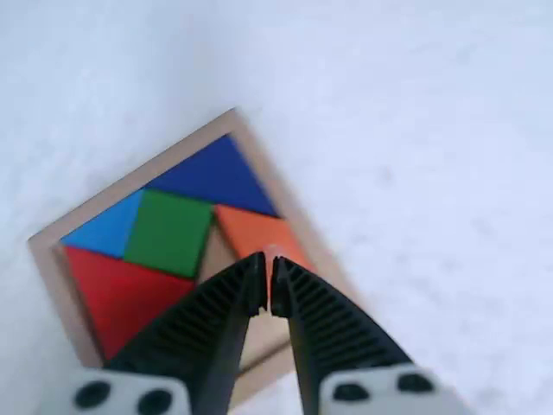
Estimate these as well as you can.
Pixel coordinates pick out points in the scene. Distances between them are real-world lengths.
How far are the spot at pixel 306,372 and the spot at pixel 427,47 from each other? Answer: Roughly 17.7 cm.
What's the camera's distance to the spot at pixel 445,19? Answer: Roughly 20.2 cm.
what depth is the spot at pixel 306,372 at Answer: Close to 8.7 cm.
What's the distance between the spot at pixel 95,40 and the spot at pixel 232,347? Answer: Roughly 18.8 cm in a straight line.
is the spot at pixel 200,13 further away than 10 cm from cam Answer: yes
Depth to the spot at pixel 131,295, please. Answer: The spot at pixel 131,295 sits about 18.4 cm away.
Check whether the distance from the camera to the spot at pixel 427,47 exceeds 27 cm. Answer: no
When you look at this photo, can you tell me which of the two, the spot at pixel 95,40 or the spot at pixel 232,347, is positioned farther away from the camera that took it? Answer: Farther: the spot at pixel 95,40
